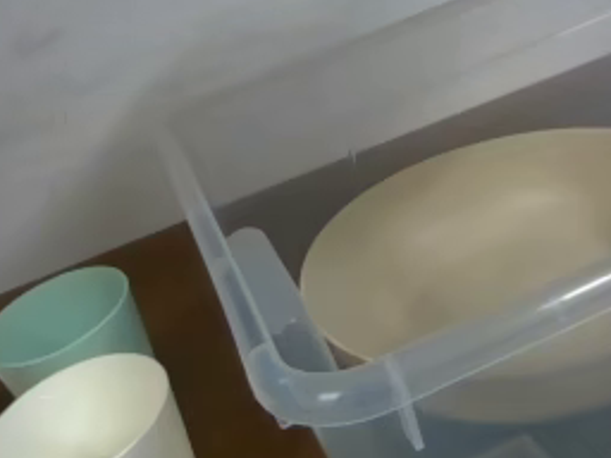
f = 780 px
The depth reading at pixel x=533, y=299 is 183mm.
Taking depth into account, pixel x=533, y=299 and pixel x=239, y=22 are 451mm apart.
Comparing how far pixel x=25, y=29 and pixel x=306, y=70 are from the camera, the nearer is pixel x=306, y=70.
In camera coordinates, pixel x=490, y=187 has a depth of 430mm.
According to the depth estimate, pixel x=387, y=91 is 421mm from the camera.
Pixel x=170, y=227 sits 634mm from the camera.
